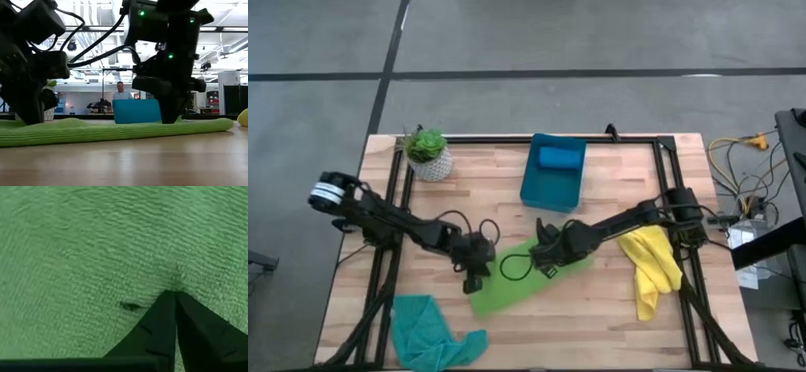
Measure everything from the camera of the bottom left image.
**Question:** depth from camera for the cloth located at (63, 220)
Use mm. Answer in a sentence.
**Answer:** The cloth located at (63, 220) appears at a camera distance of 103 mm.

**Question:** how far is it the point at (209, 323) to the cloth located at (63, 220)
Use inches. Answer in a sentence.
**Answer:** The point at (209, 323) and the cloth located at (63, 220) sit about 2.6 in from each other.

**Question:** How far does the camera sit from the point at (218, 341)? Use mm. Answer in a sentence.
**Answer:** The camera is separated from the point at (218, 341) by 64 mm.

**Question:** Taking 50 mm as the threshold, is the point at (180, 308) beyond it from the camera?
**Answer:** yes

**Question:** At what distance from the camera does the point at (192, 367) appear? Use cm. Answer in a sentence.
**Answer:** Along the camera's viewing axis, the point at (192, 367) is 8.2 cm out.

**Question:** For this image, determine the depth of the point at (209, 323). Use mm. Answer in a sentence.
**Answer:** The camera is separated from the point at (209, 323) by 74 mm.

